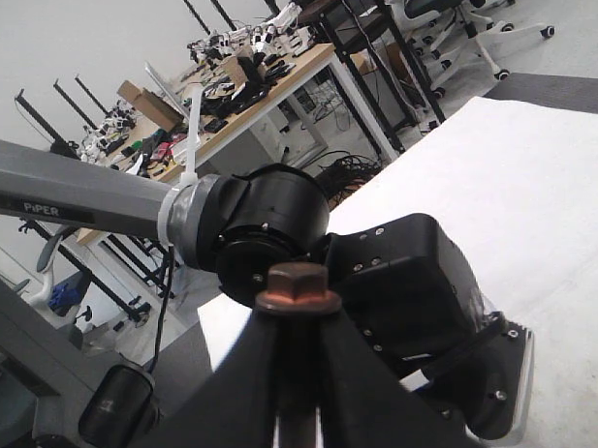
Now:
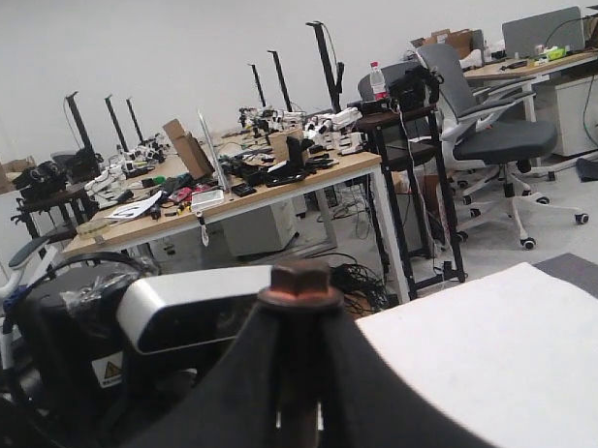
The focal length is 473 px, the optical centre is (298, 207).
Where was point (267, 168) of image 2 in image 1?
[231, 96]
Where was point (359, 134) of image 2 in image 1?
[306, 29]
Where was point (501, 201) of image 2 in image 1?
[467, 44]
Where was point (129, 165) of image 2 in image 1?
[103, 141]
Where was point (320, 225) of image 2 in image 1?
[305, 133]
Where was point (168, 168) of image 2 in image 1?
[141, 131]
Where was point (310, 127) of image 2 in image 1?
[257, 39]
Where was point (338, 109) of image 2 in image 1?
[277, 11]
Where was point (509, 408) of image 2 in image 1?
[475, 225]
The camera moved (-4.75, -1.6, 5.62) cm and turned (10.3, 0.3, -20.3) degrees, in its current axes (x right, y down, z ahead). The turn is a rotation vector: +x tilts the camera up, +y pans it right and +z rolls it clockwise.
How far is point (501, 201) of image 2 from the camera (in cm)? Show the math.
Same point in image 1: (467, 44)
Lens distortion: small
With the camera's turn undone = (467, 44) rotated by (-10.3, -0.3, 20.3) degrees = (489, 198)
Disparity in x = 489 - 501 = -12 px
Pixels from centre = 489 - 298 = 191 px
Depth = (focal length * move right - pixels from centre * move ahead) / disparity = (473 * (-4.75) - 191 * 5.62) / (-12) = (-2246.75 - 1073.42) / (-12) = -3320.17 / (-12) = 276.7 cm
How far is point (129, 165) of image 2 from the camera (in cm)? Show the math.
Same point in image 1: (103, 141)
Lens distortion: small
With the camera's turn undone = (103, 141) rotated by (-10.3, -0.3, 20.3) degrees = (124, 162)
Disparity in x = 124 - 129 = -5 px, too small to triangulate
Depth by eye ~ 247.3 cm
